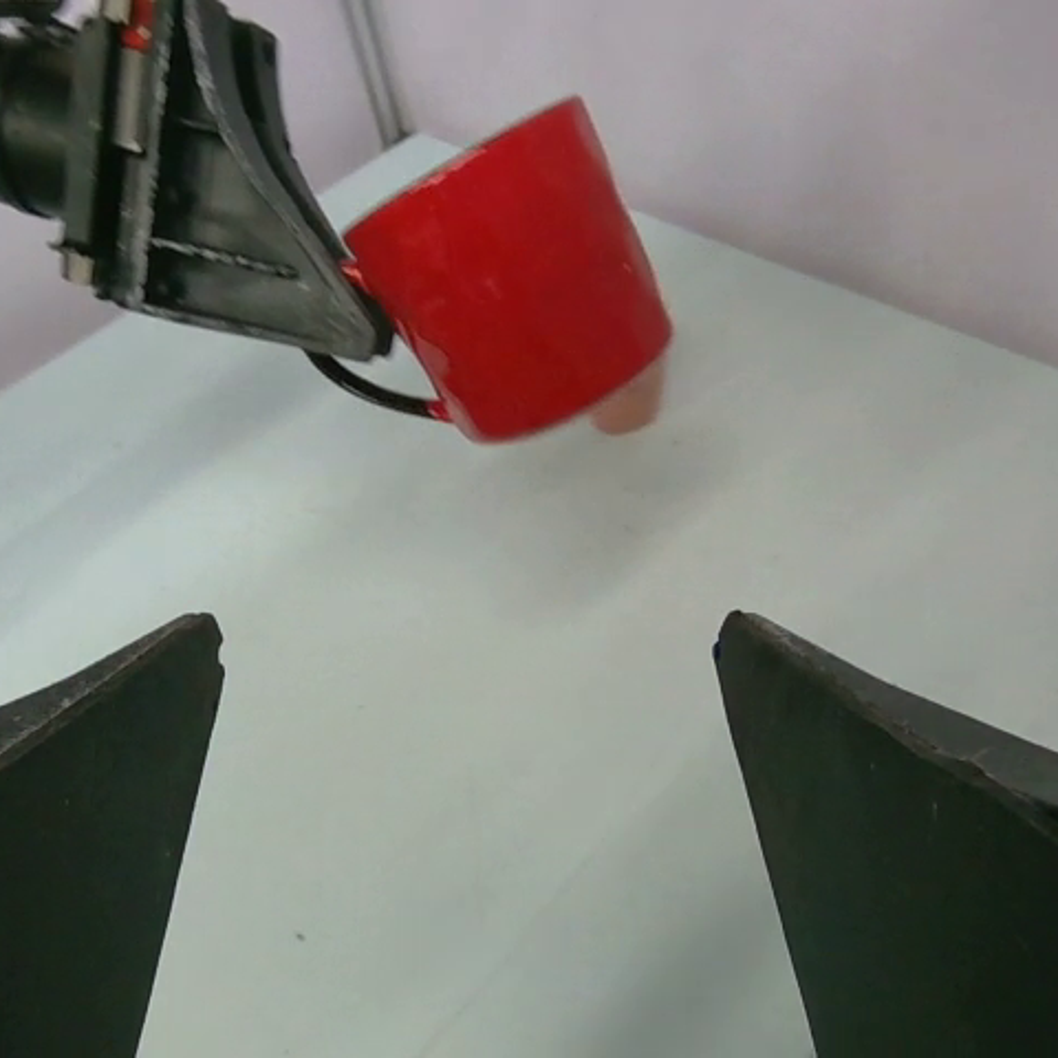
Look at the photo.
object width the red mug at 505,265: 8.0 centimeters
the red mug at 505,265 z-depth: 25.3 centimeters
